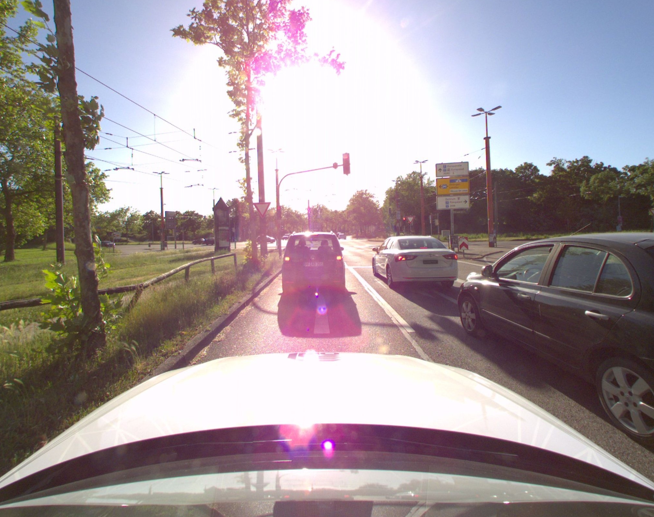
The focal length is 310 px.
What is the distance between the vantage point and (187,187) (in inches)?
857

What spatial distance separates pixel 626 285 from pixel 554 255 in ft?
2.40

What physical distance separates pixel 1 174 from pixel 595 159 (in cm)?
8738

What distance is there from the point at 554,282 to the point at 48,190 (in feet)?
119

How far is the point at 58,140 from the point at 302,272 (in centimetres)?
561

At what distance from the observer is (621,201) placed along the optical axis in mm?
59309

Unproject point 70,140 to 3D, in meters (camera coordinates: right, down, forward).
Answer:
(-2.93, -1.32, 3.32)

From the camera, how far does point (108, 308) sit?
3.86 m

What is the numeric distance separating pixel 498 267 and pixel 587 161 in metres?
77.7

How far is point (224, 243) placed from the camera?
97.6 ft

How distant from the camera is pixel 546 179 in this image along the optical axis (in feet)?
211

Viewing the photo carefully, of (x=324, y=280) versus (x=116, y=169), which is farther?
(x=116, y=169)

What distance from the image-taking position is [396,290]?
865 cm

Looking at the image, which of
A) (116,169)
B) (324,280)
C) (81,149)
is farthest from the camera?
(116,169)

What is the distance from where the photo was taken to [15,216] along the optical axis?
2971 cm

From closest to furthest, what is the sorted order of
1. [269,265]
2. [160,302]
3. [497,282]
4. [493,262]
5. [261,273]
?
[497,282], [493,262], [160,302], [261,273], [269,265]

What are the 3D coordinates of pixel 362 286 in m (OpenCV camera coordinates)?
(0.93, 0.74, 8.80)

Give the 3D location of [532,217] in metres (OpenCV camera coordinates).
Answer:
(40.35, -8.23, 64.36)

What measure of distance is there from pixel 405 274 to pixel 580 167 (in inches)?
2805

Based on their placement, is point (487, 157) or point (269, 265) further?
point (487, 157)

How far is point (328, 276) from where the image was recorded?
811 centimetres

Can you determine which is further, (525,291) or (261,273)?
(261,273)

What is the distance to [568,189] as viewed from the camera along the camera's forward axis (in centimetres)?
6318
